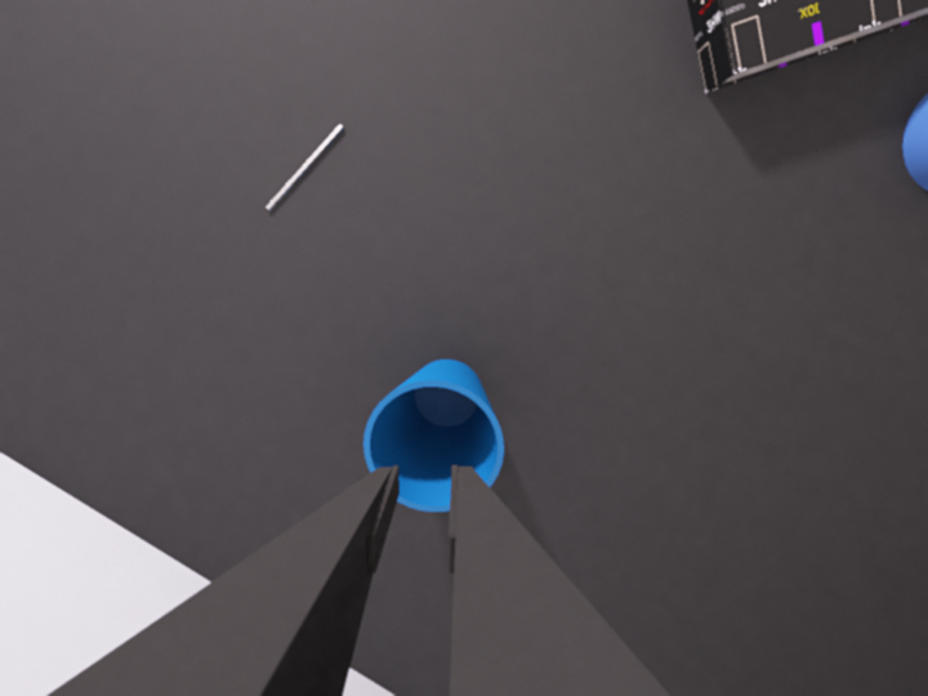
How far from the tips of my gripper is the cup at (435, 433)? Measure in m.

0.178 m away.

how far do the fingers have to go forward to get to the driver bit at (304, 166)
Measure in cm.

It's 17.7 cm.

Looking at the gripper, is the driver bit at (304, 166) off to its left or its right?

Left!

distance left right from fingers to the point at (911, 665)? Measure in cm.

Close to 33.5 cm to the right.

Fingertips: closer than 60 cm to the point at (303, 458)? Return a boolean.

true

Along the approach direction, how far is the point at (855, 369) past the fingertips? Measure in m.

Something like 0.174 m.

